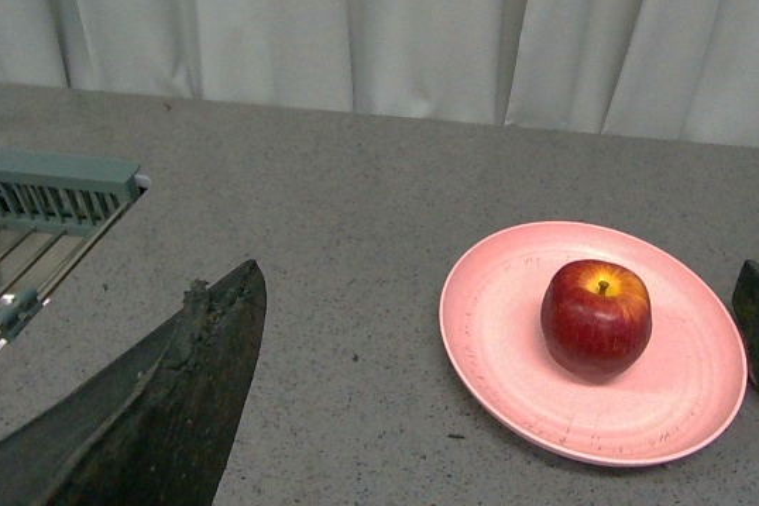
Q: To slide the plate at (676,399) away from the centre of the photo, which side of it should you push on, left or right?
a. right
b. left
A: b
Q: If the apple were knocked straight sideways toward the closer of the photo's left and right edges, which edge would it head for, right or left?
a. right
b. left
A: a
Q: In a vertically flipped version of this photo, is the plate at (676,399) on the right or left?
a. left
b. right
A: b
